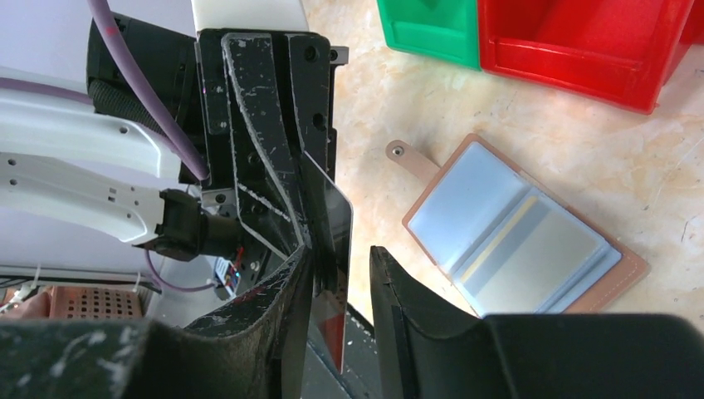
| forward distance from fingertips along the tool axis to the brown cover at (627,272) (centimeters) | 2.3 |
